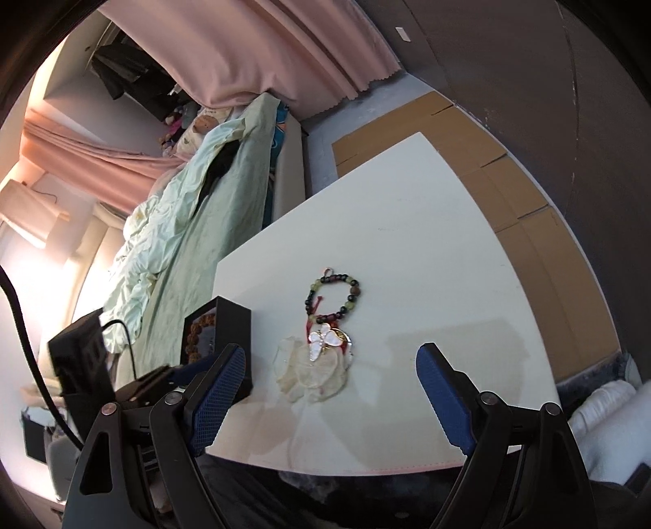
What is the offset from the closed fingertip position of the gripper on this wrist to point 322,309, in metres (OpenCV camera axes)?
(-0.008, -0.005, 0.140)

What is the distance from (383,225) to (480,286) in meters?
0.125

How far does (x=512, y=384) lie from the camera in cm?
12.9

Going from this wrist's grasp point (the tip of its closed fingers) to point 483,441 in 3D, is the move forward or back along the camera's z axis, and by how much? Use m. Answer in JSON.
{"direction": "back", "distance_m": 0.079}

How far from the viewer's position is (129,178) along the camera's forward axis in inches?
59.79

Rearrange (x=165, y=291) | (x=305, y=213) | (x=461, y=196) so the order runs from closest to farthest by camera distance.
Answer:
(x=461, y=196) < (x=305, y=213) < (x=165, y=291)

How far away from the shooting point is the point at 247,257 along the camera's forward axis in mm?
410

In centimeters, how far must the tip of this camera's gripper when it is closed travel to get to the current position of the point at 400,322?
9.9

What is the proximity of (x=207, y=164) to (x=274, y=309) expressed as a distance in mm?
703

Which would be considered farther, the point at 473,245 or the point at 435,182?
the point at 435,182

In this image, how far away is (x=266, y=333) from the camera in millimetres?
308

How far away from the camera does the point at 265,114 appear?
3.347ft

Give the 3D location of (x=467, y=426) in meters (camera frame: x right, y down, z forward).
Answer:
(0.044, 0.046, 0.061)

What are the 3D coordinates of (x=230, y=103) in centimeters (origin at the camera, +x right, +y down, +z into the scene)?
(-60.8, -109.6, 118.0)

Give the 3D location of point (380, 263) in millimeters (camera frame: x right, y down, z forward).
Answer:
(51, -17, 246)

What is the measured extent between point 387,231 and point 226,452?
35.0cm

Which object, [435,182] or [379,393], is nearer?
[379,393]

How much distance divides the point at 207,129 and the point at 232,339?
5.891 feet

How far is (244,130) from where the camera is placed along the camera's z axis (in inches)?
31.51

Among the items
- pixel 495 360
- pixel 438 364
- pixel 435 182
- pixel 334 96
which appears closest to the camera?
pixel 438 364

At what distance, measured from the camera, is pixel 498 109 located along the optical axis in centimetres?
51.1

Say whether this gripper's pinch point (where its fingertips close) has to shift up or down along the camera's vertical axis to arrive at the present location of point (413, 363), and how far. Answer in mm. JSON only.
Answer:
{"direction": "down", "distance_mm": 30}

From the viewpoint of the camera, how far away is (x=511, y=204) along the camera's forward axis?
56.5 centimetres

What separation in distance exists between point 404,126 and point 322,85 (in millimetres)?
682

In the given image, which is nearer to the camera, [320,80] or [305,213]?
[305,213]

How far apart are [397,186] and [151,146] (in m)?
2.458

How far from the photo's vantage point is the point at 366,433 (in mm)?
182
